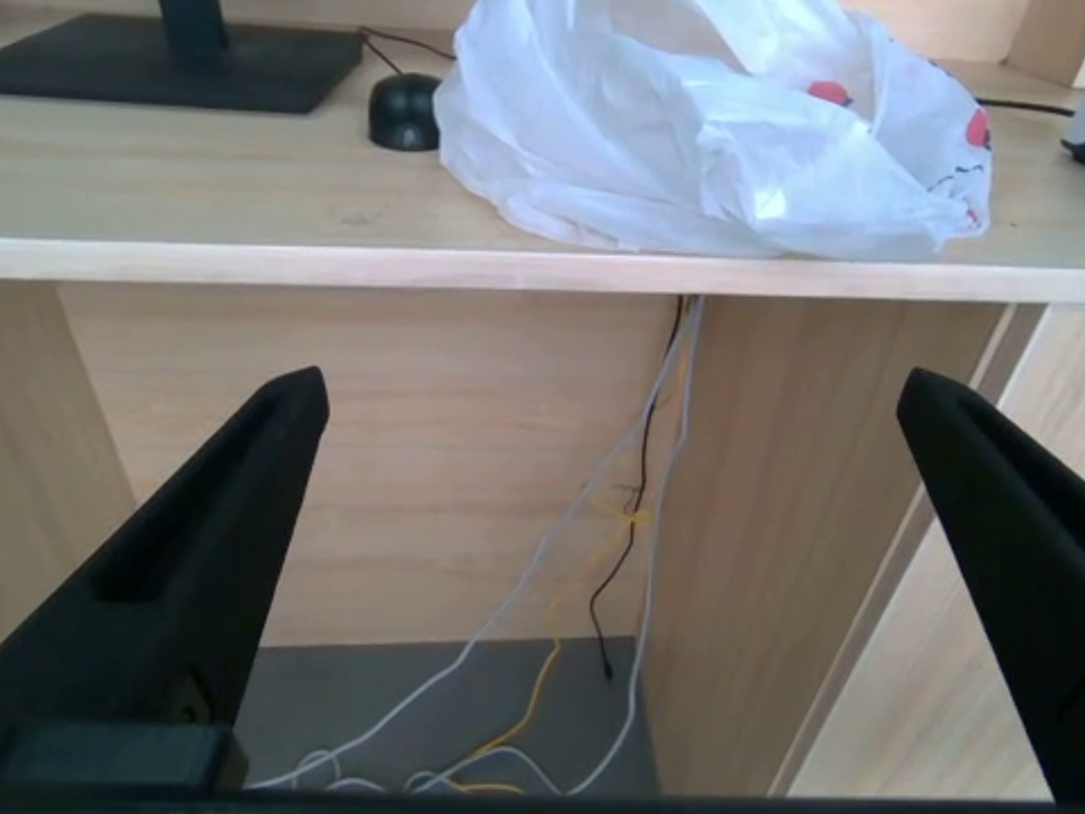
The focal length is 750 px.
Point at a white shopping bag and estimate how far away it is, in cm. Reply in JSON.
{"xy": [667, 125], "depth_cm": 30.8}
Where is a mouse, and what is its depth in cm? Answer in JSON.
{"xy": [401, 100], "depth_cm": 42.5}
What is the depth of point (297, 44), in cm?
54.1
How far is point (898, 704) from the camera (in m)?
0.570
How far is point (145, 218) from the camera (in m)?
0.334
